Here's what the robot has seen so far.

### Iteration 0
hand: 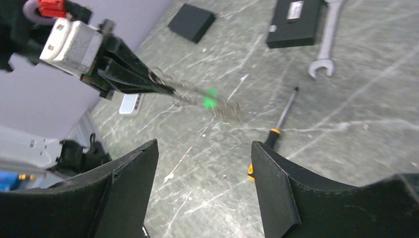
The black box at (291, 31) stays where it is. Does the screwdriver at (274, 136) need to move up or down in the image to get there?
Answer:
Up.
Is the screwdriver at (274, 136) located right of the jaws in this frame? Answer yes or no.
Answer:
Yes.
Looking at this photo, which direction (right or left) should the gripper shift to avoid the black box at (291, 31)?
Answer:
Left.
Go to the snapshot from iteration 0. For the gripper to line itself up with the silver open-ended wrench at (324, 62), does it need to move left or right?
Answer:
Right.
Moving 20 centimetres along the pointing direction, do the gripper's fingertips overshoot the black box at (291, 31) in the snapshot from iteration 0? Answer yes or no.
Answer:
No.

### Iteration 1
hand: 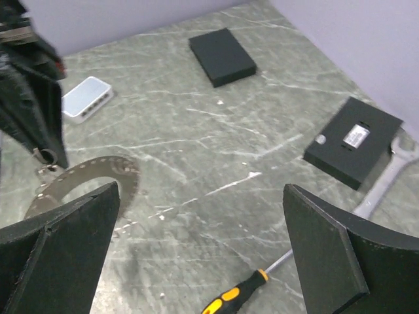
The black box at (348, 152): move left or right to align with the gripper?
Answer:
Left.
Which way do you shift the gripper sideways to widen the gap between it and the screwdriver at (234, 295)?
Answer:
Left.
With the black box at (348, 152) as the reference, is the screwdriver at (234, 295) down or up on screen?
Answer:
Down.
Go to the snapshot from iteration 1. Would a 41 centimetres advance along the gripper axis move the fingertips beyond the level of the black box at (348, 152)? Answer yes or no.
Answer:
Yes.
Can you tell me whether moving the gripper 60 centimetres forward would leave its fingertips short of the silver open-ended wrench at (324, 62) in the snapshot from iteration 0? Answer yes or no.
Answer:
No.
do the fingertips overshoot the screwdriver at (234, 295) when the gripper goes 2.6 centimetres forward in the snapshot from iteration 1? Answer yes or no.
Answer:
Yes.
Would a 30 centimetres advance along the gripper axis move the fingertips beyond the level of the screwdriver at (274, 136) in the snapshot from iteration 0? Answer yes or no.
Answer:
Yes.
